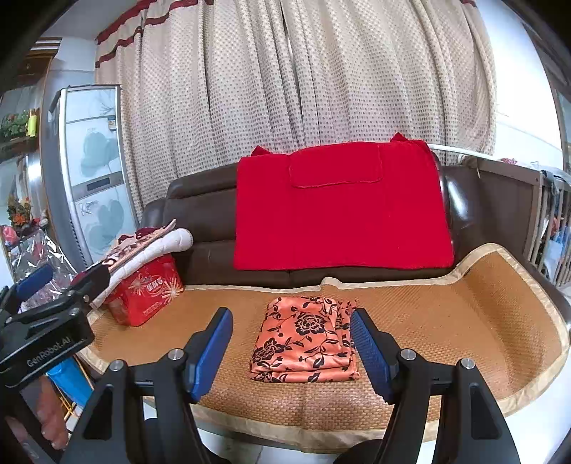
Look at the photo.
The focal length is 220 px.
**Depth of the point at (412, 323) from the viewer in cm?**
51.1

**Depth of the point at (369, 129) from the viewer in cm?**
74.8

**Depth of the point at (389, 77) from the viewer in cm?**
60.7

